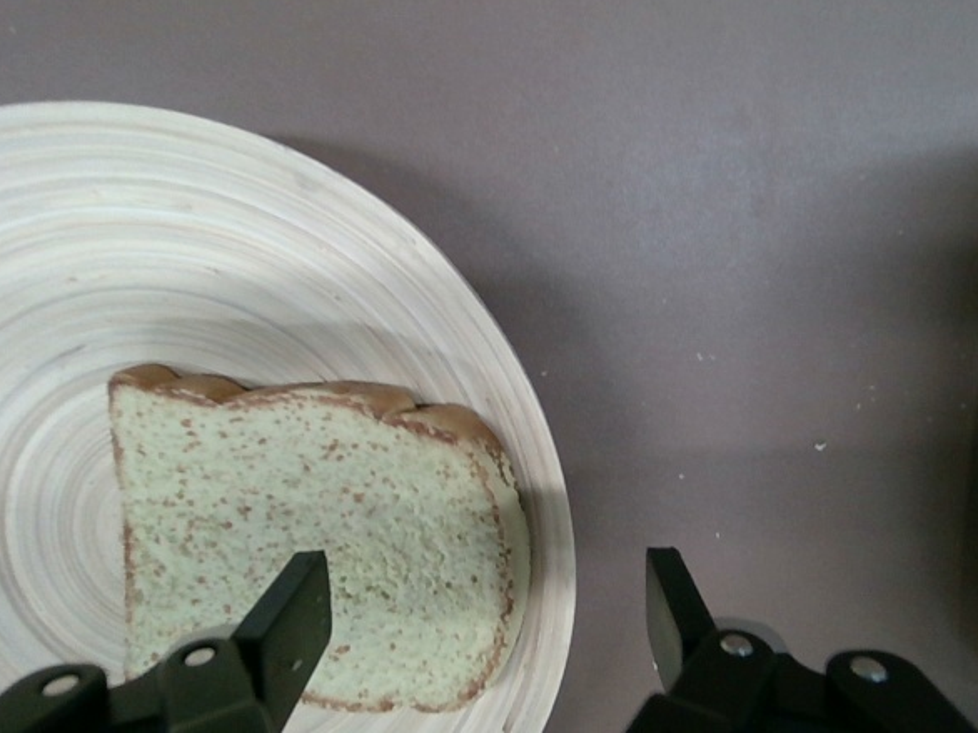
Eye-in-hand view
If I'm the end effector, what's the offset to the plate at (x=244, y=266) from my fingertips?
85 mm left / 76 mm up / 63 mm forward

